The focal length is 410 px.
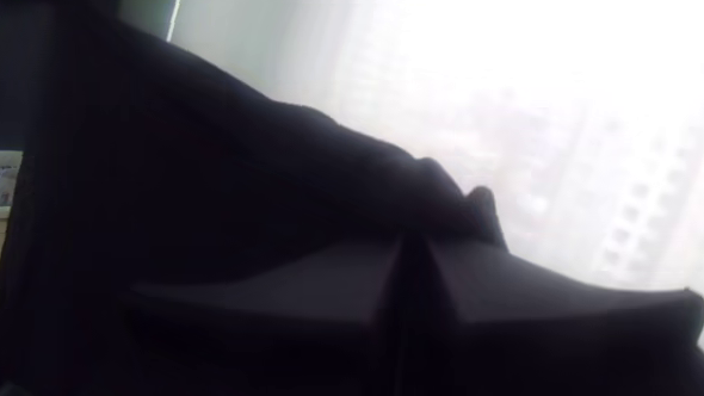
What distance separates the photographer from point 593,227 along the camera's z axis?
0.602 metres

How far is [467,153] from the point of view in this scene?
2.349 ft

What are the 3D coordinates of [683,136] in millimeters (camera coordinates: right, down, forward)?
(518, -75, 488)

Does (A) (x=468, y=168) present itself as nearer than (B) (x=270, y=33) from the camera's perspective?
Yes

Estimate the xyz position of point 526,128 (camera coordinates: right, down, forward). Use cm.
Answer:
(29.6, -11.4, 64.4)

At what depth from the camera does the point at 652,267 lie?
21.66 inches

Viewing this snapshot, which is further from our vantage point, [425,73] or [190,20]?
[190,20]

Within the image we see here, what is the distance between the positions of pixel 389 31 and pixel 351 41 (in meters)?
0.095

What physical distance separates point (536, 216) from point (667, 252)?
0.809ft

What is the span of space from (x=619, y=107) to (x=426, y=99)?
0.356 metres

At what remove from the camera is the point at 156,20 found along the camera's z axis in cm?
122.3

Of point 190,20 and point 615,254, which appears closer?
point 615,254

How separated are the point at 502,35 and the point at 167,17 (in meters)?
1.096

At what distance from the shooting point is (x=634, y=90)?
523 mm

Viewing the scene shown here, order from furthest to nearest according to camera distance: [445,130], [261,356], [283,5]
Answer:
[283,5]
[445,130]
[261,356]

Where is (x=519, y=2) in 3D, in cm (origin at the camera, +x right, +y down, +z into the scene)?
(28.6, -33.4, 60.8)

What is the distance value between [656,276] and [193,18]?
134.6 centimetres

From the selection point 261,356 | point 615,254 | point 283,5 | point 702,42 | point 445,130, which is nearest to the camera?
point 261,356

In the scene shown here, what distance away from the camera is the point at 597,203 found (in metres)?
0.593

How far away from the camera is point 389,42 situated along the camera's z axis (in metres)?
0.774

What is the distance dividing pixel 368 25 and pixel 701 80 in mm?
652

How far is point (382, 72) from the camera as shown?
0.794 meters

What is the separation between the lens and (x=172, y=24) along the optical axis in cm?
115.8
